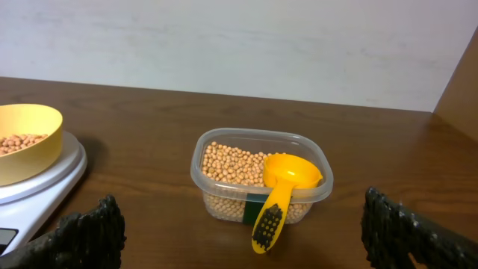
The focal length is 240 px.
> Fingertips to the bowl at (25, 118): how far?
35.5 cm
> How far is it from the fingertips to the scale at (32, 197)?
28.8 cm
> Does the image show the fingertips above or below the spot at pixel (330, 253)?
above
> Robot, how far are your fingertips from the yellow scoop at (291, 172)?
21.5 cm
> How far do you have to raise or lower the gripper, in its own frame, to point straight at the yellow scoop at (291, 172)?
down 9.7 cm
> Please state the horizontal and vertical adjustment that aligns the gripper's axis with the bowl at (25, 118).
left 27.6 cm; down 4.1 cm
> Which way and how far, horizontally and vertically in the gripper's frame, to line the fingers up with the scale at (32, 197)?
left 22.8 cm; down 10.5 cm
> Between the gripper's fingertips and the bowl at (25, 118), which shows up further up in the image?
the bowl at (25, 118)
